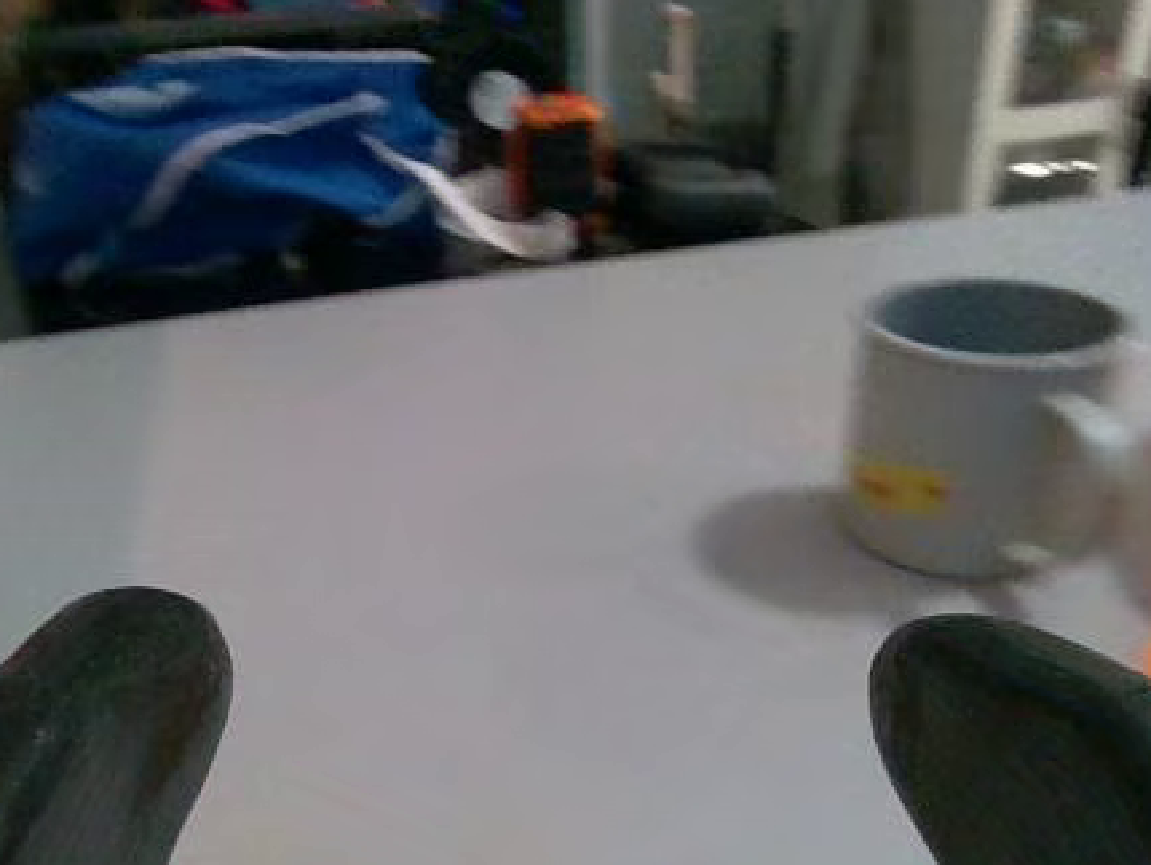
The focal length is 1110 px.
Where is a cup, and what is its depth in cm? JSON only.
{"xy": [989, 453], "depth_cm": 33.1}
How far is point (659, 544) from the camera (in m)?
0.393
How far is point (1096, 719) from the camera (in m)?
0.073
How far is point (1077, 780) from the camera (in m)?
0.073
